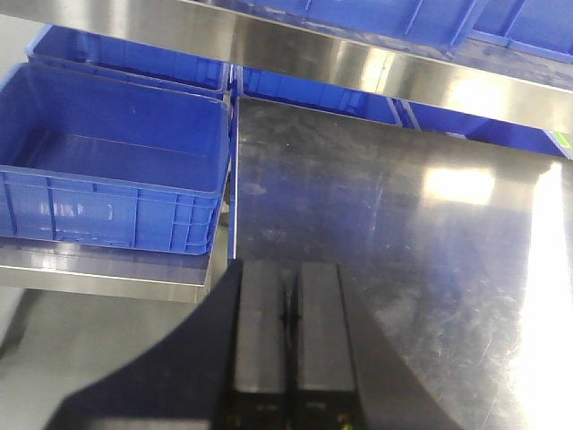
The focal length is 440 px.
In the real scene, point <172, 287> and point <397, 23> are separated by 0.565 metres, point to point.
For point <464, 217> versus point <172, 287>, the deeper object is point <172, 287>.
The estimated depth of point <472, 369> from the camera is 0.334 metres.
